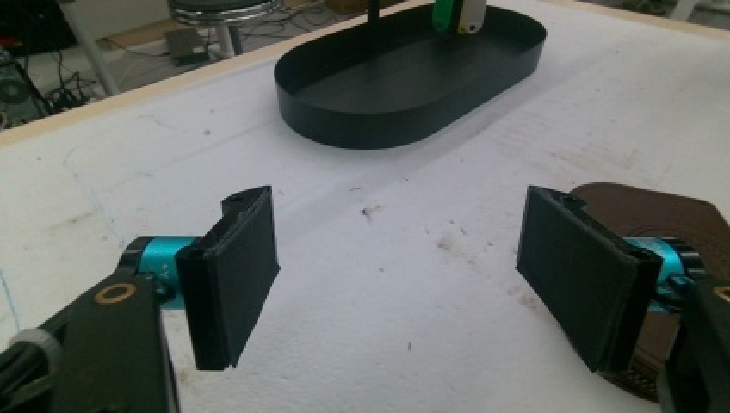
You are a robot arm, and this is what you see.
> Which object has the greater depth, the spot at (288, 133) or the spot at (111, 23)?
I'd go with the spot at (111, 23).
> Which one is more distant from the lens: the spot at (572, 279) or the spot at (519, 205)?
The spot at (519, 205).
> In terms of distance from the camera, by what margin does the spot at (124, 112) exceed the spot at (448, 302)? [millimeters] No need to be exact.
Around 139 millimeters deeper.
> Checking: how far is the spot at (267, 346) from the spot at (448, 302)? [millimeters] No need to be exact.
Close to 88 millimeters.
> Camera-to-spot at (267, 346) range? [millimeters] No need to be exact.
I'd estimate 168 millimeters.
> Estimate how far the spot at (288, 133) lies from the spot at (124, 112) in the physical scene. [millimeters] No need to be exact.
About 154 millimeters, straight-line.
